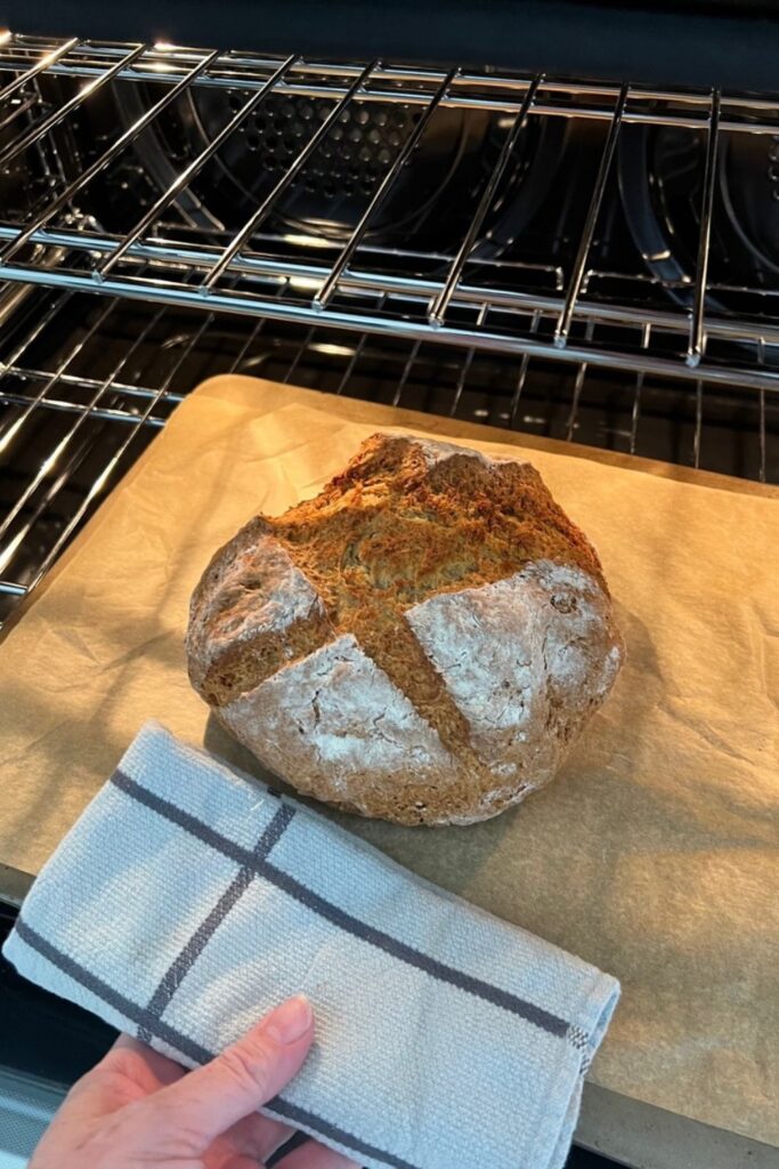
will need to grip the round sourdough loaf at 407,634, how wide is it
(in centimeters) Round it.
Probably around 20 centimeters.
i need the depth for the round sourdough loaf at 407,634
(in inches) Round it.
Maybe 26 inches.
